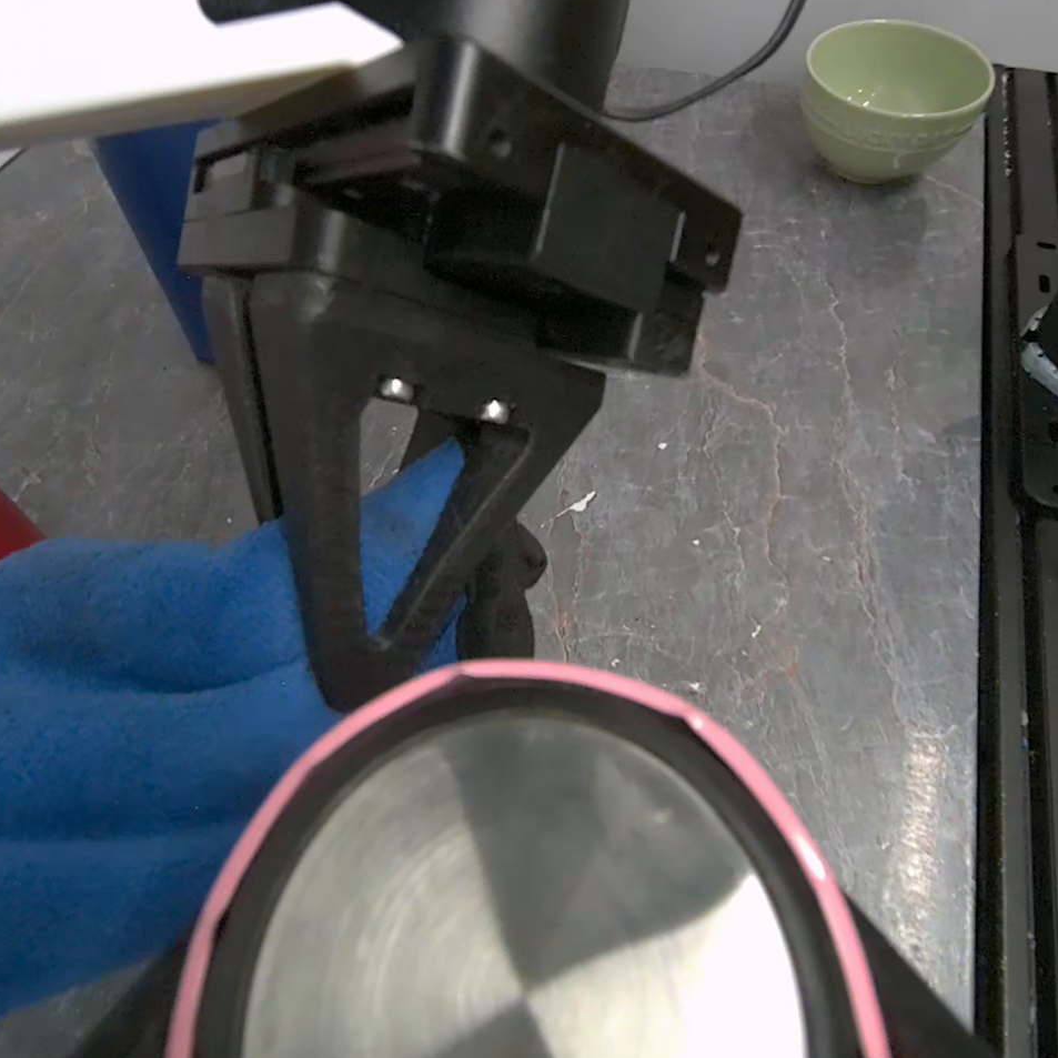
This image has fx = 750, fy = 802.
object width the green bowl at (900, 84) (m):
0.120
